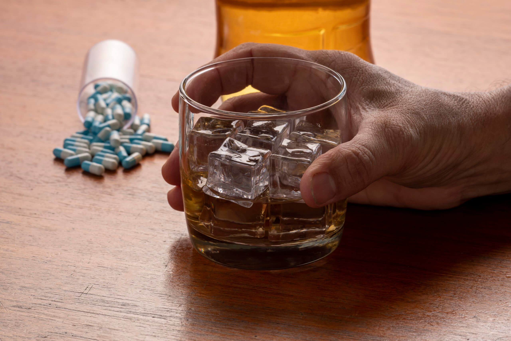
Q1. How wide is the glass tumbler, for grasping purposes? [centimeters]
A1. approximately 8.1 cm

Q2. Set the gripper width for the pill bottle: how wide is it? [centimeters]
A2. approximately 4.5 cm

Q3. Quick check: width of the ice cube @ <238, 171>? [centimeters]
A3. approximately 2.8 cm

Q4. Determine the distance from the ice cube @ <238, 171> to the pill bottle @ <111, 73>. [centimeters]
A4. approximately 27.4 cm

